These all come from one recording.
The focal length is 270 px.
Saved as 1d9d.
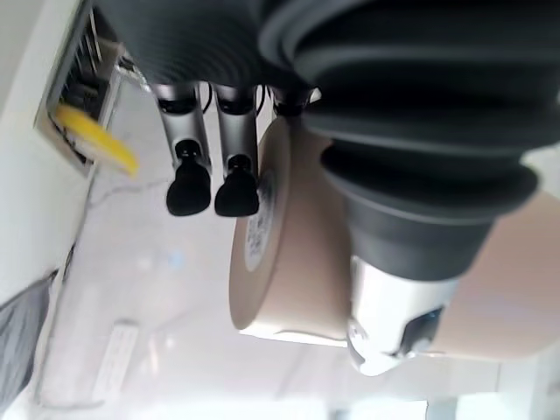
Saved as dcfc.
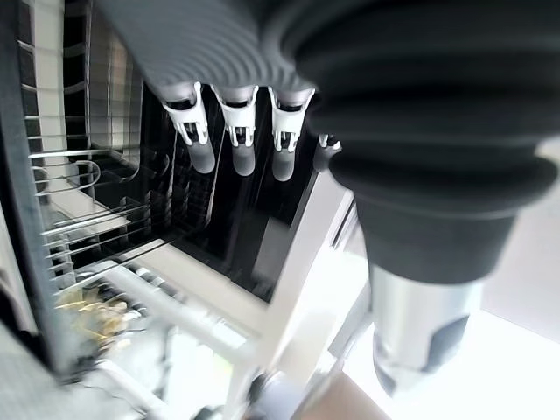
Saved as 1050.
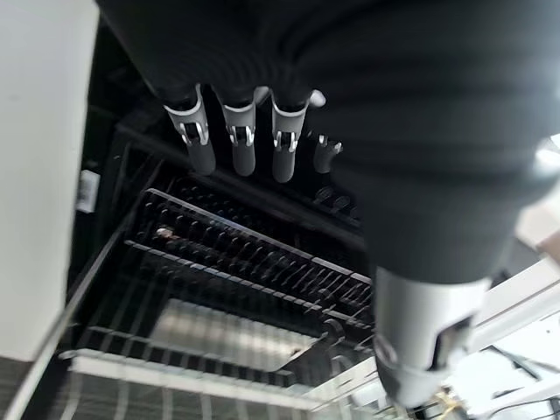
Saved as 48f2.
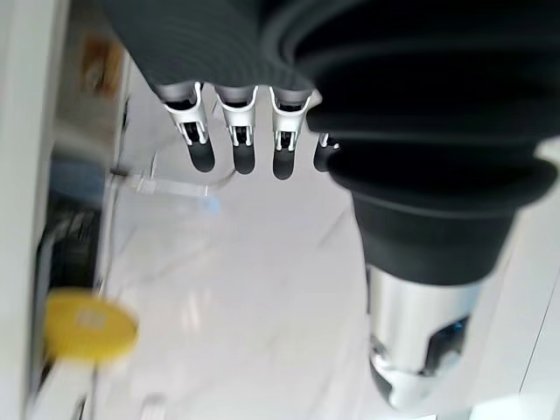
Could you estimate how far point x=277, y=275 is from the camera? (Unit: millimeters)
~874 mm
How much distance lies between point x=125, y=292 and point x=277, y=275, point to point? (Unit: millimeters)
~430 mm
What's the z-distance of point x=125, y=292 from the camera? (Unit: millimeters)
~730 mm
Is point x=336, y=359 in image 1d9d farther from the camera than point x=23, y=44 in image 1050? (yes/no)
yes
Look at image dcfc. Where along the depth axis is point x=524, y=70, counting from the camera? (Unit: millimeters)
~53 mm
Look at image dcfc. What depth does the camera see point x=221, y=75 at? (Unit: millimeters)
~78 mm
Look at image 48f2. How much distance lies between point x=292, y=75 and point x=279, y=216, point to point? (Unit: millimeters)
~772 mm
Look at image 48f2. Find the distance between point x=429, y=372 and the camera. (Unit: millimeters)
~70 mm
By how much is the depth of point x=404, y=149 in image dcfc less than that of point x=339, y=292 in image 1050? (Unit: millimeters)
355 mm
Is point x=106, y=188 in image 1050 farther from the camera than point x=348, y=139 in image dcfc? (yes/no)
yes
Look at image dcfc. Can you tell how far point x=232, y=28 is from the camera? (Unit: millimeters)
~64 mm
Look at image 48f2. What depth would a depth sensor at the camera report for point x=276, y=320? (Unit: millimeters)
~903 mm
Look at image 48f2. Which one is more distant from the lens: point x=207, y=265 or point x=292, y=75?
point x=207, y=265
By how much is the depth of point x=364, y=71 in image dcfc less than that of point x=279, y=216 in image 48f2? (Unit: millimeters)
777 mm
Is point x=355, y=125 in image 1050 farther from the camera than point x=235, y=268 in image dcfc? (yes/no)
no
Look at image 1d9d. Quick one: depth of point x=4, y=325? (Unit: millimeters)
~398 mm
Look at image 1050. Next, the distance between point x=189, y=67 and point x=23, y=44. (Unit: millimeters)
~218 mm
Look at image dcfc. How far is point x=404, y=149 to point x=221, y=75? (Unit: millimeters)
~55 mm
